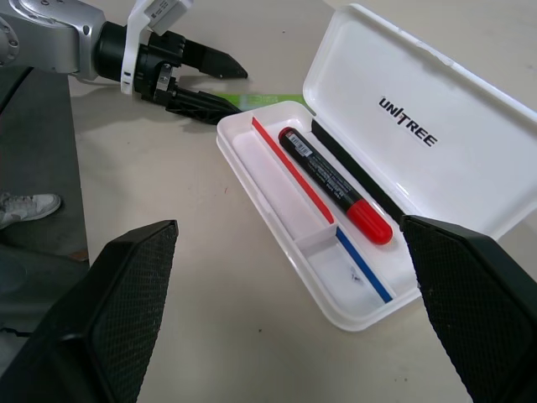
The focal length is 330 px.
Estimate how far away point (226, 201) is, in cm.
24.8
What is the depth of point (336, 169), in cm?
26.5
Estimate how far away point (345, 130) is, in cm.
27.0
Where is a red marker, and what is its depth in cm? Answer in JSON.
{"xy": [358, 210], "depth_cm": 22.5}
